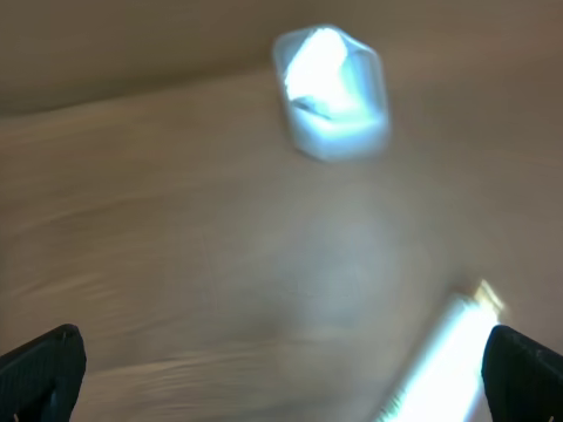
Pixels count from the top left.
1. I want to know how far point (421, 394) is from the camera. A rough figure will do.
Approx. 40 centimeters
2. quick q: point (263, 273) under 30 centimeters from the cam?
Nope
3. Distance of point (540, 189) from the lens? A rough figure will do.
Approx. 49 centimeters
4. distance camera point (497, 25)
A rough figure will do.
Approx. 56 centimeters
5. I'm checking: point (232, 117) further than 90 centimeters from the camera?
Nope
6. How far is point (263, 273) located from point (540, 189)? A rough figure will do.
Approx. 37 centimeters
